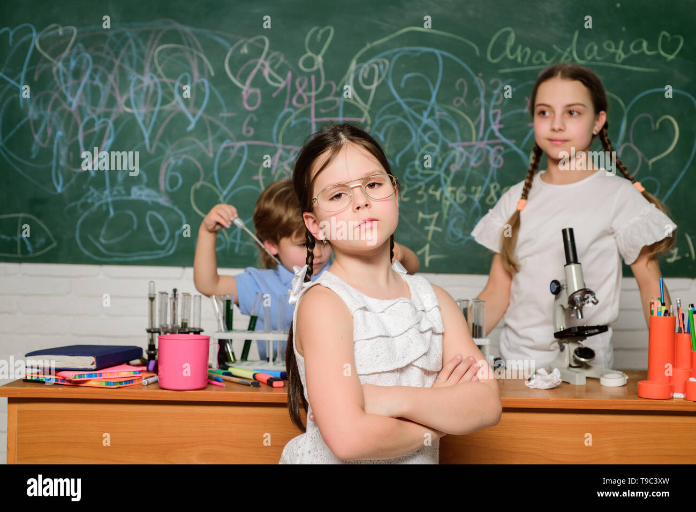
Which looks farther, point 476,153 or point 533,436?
point 476,153

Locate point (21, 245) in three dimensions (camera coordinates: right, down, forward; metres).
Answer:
(-1.54, -0.05, 2.88)

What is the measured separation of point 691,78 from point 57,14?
3.00 metres

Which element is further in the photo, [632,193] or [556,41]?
[556,41]

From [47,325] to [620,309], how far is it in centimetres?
267

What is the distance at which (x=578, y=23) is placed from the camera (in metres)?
2.86

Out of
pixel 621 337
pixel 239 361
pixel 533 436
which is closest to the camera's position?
pixel 533 436

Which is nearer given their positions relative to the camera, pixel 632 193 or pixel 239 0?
pixel 632 193

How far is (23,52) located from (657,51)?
297 cm

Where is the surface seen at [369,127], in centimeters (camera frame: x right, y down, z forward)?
(10, -60, 287)

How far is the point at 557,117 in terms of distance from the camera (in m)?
1.84

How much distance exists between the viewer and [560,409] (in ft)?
4.53

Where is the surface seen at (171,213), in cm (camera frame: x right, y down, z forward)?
(-83, -20, 288)

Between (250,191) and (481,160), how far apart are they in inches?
42.9

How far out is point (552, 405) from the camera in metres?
1.36

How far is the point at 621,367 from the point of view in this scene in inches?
110

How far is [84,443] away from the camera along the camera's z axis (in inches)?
55.3

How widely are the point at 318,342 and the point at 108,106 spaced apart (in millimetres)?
2330

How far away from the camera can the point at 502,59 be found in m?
2.87

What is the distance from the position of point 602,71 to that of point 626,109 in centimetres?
21

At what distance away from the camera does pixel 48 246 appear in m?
2.88

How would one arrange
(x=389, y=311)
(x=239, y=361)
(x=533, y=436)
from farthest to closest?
(x=239, y=361), (x=533, y=436), (x=389, y=311)

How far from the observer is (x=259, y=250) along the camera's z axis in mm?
2479
